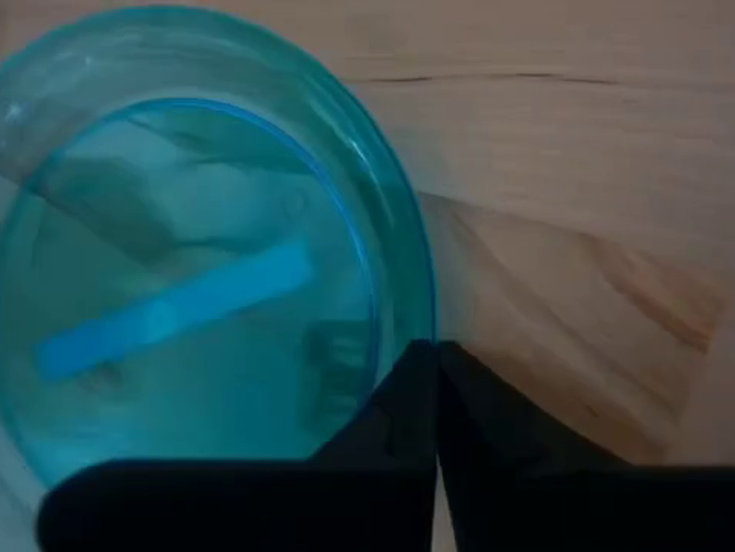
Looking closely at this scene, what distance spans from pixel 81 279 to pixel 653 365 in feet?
0.67

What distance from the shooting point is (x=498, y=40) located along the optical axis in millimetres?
114

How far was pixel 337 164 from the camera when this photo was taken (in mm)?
138

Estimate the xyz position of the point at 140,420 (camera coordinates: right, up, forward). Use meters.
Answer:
(-0.079, -0.050, 0.176)

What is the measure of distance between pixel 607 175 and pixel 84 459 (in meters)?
0.20

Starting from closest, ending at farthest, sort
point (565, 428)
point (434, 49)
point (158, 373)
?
point (565, 428), point (434, 49), point (158, 373)

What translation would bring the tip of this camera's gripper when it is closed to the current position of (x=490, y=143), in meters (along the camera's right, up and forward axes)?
(0.012, 0.051, 0.004)

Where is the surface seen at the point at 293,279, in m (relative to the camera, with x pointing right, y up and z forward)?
(-0.021, -0.001, 0.143)

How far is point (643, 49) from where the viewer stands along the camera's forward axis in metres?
0.10

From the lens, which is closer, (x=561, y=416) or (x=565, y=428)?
(x=565, y=428)

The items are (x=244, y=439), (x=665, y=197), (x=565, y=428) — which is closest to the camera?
(x=565, y=428)

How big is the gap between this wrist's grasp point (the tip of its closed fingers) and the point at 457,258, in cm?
2.5

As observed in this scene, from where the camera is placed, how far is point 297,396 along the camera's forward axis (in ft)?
0.46

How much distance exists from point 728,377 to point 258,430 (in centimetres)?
11.7

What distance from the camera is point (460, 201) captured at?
0.12 meters

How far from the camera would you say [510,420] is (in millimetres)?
67

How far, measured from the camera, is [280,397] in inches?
5.59

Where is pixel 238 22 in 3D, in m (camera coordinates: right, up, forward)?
(-0.043, 0.085, 0.169)

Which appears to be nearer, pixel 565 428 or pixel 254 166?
pixel 565 428

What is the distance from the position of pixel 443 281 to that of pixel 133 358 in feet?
0.40

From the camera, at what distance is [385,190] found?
0.13m

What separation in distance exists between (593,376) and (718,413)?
0.071ft

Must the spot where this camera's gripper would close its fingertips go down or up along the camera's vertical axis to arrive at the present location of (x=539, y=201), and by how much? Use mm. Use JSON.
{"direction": "up", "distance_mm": 36}

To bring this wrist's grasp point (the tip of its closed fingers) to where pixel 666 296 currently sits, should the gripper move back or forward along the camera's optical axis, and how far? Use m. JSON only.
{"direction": "back", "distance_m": 0.020}

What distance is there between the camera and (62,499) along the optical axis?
0.117 feet

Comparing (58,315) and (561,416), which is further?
(58,315)
